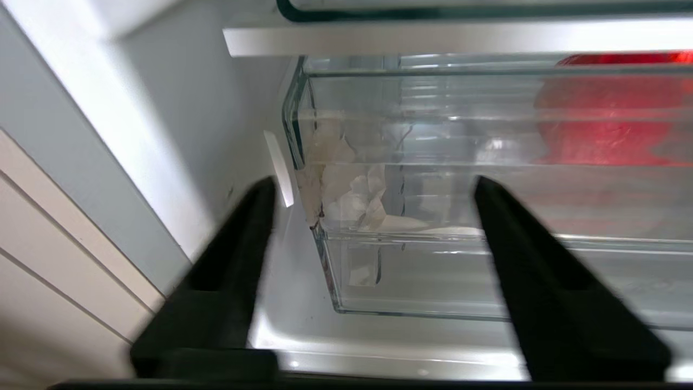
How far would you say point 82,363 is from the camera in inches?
12.49

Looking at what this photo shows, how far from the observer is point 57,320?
10.73 inches
